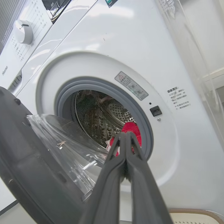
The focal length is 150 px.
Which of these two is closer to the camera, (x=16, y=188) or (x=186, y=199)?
(x=16, y=188)

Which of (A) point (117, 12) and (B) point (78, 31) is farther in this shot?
(B) point (78, 31)

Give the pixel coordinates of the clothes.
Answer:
[132,128]

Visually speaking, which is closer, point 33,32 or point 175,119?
point 175,119

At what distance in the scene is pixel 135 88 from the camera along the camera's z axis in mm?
346

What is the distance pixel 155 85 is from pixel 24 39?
33.7 centimetres

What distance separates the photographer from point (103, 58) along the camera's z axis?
0.338 m

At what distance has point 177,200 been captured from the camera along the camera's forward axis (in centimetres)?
44.9

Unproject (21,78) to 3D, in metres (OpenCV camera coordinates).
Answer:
(-0.282, -0.104, 0.485)

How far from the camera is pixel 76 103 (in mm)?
599

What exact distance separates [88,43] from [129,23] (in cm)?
9.8

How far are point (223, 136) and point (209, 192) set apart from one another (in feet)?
0.542

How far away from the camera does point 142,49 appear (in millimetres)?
281

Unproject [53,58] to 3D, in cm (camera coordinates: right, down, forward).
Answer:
(-14.6, -13.5, 39.1)

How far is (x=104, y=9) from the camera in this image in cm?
27.8

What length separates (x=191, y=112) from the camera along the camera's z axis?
0.973 feet

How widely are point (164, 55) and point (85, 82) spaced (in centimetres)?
21.0

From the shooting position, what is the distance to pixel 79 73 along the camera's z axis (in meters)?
0.391
